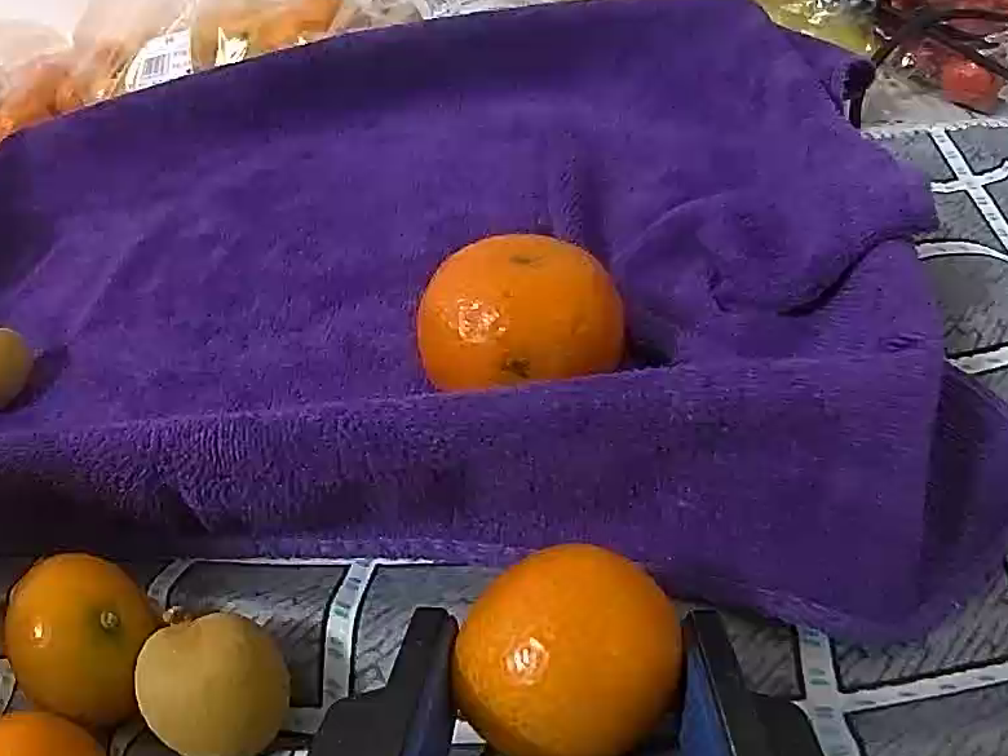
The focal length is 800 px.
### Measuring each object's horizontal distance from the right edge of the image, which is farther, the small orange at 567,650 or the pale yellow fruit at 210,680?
The pale yellow fruit.

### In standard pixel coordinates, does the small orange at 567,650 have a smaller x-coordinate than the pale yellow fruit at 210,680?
No.

